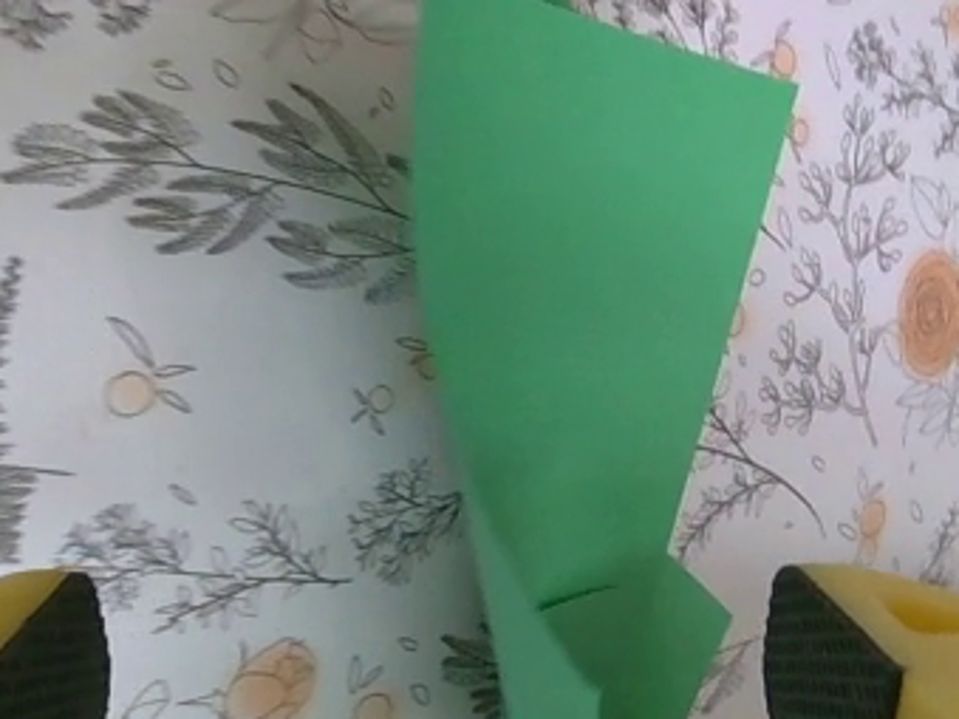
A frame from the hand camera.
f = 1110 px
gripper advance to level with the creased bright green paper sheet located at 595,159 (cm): 9.9
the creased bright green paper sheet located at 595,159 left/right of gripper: right
